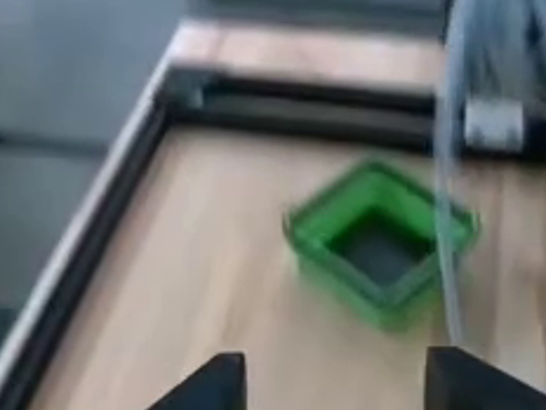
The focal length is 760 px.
1. Tell me which of the spot at pixel (x=295, y=328) and the spot at pixel (x=224, y=93) sits nearer to the lens.
The spot at pixel (x=295, y=328).
2. For this image, determine the depth of the spot at pixel (x=142, y=64).
224.2 cm.
3. i need the depth for the spot at pixel (x=109, y=222)
65.8 cm.
4. The spot at pixel (x=321, y=22) closer than 200 cm to the lens?
No.
5. how far away is the spot at pixel (x=401, y=267) from the camera in this shot
60.6 cm.
